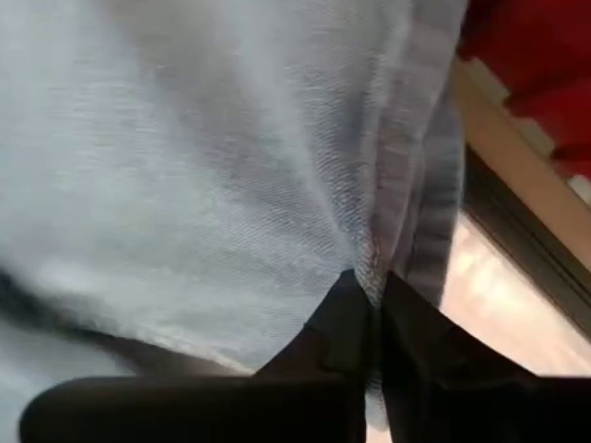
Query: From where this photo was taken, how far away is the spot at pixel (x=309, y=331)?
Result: ~7.1 cm
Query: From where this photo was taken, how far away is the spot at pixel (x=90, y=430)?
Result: ~3.6 cm
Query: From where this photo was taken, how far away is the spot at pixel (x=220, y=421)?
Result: ~3.5 cm
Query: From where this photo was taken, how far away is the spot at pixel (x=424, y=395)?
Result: ~6.1 cm
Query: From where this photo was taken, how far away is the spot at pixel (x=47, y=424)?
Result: ~3.6 cm
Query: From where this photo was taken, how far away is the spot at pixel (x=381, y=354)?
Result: ~8.7 cm
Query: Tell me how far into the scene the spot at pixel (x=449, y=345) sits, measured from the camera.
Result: ~6.5 cm
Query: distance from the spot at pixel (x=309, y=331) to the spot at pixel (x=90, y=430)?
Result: ~4.0 cm
